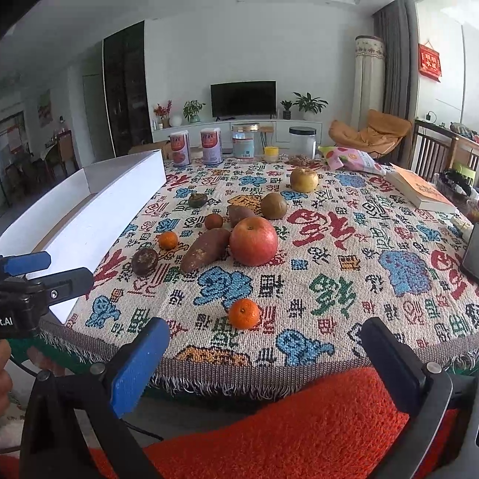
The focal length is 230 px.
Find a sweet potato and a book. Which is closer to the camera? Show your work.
Sweet potato: pixel (210, 245), depth ≈ 30.4 cm
Book: pixel (423, 195), depth ≈ 44.2 cm
Depths: 30.4 < 44.2
Answer: sweet potato
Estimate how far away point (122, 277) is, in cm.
29.9
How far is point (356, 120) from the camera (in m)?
2.381
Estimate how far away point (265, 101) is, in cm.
252.1
